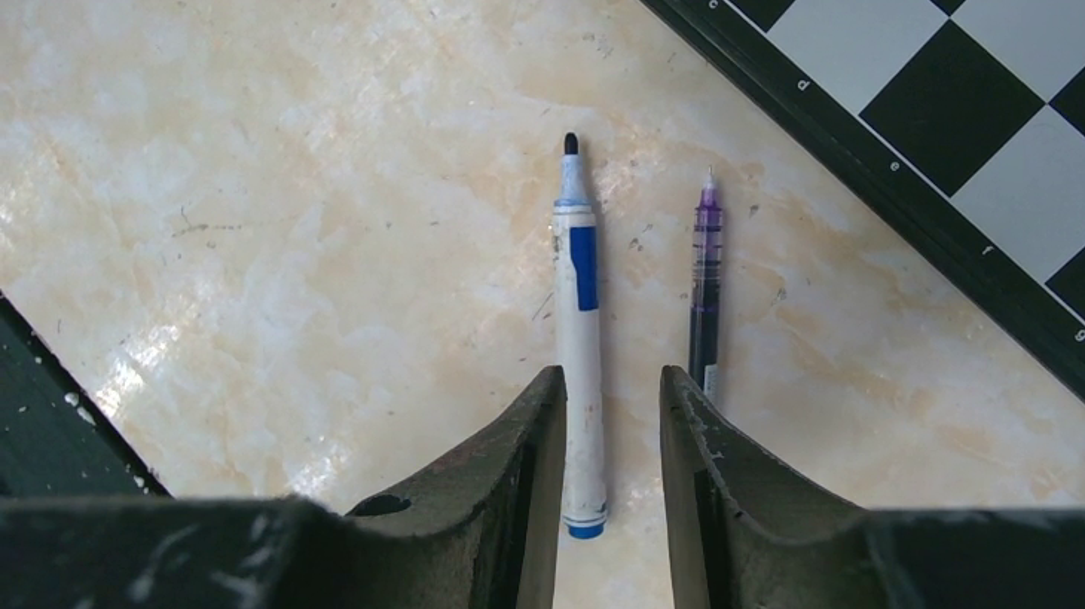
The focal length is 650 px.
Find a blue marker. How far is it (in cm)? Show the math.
Position in the image: (584, 502)
Edge pixels: (570, 132), (585, 538)
Span in pixels = sqrt((585 - 570)**2 + (538 - 132)**2) = 406 px
Physical span ~ 13.9 cm
Depth = focal length * physical span / span in pixels = 650 * 13.9 / 406 = 22.3 cm
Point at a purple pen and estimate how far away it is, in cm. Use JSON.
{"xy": [706, 244], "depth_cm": 21.1}
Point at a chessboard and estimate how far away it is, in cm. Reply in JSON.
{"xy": [1008, 73], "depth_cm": 17.6}
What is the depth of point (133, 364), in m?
0.267
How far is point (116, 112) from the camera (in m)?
0.254
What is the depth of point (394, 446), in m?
0.248
